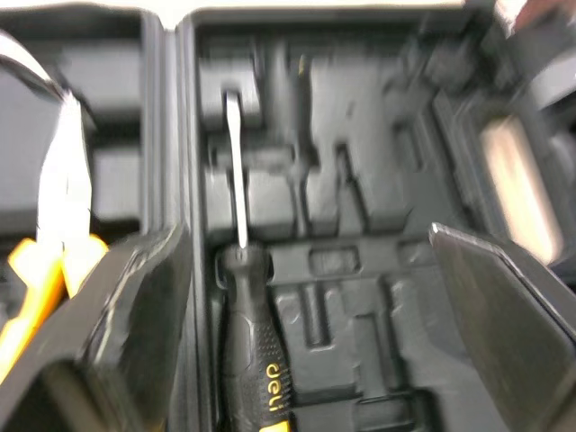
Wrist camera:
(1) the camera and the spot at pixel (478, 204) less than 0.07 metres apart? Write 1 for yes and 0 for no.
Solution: 0
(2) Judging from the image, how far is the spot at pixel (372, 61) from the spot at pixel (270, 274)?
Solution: 0.125 metres
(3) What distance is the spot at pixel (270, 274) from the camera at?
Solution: 0.146 metres
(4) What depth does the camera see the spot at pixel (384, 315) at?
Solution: 0.143 metres
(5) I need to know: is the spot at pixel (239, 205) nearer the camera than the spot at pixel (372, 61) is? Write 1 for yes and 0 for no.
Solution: 1
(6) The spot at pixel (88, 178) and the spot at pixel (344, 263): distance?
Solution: 0.112 metres
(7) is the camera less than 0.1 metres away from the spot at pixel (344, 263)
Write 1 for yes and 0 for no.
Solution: 0
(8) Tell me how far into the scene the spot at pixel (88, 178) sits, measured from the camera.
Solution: 0.144 metres
